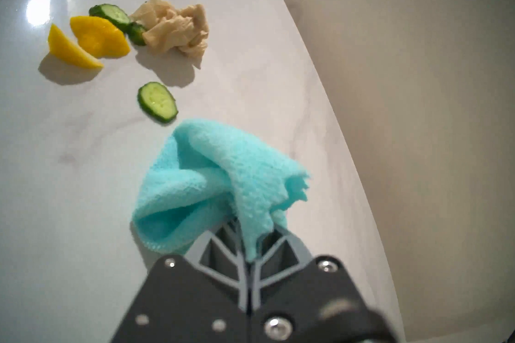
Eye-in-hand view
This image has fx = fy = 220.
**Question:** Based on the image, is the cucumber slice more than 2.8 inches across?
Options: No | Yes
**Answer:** No

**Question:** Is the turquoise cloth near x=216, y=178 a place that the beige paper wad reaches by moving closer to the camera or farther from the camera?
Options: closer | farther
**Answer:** closer

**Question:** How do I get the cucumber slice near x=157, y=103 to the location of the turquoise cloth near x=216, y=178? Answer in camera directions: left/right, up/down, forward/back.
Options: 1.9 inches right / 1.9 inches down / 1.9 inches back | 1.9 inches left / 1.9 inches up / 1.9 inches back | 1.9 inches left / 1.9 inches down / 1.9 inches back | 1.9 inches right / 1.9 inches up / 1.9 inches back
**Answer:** 1.9 inches right / 1.9 inches down / 1.9 inches back

